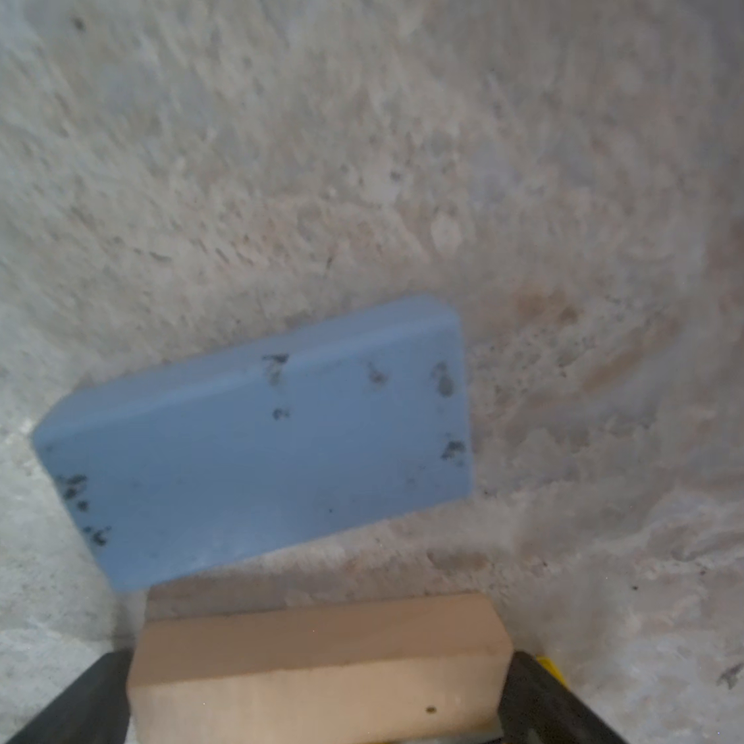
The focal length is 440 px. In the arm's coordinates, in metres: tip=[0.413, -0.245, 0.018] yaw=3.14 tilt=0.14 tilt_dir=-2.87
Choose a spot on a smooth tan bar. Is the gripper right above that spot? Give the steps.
Smooth tan bar: pixel (317, 691)
Going straight down, the gripper lands at: (312, 677)
Error right in the image ≈ 0.001 m
Error up in the image ≈ 0.004 m
Image right, in the arm's axes = (cos(yaw), sin(yaw)) = (cos(3.14), sin(3.14)) = (-1.000, 0.002)
Image up, in the arm's axes = (-sin(yaw), cos(yaw)) = (-0.002, -1.000)
Move = error right × image right + error up × image up = 0.001 × (-1.000, 0.002) + 0.004 × (-0.002, -1.000) = (-0.001, -0.004) m
Target = tip + move = (0.413, -0.245) + (-0.001, -0.004) = (0.412, -0.249) m
Length of the move = √((-0.001)² + (-0.004)²) = 0.004 m
Lined up (within 0.02 m)? 0.004 < 0.02, so yes
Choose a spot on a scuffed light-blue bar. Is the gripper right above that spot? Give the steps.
Scuffed light-blue bar: pixel (261, 444)
Going straight down, the gripper lands at: (312, 677)
Error right in the image ≈ -0.008 m
Error up in the image ≈ 0.056 m
Image right, in the arm's axes = (cos(yaw), sin(yaw)) = (cos(3.14), sin(3.14)) = (-1.000, 0.002)
Image up, in the arm's axes = (-sin(yaw), cos(yaw)) = (-0.002, -1.000)
Move = error right × image right + error up × image up = -0.008 × (-1.000, 0.002) + 0.056 × (-0.002, -1.000) = (0.008, -0.056) m
Target = tip + move = (0.413, -0.245) + (0.008, -0.056) = (0.421, -0.301) m
Length of the move = √(0.008² + (-0.056)²) = 0.057 m
Lined up (within 0.02 m)? 0.057 ≥ 0.02, so no
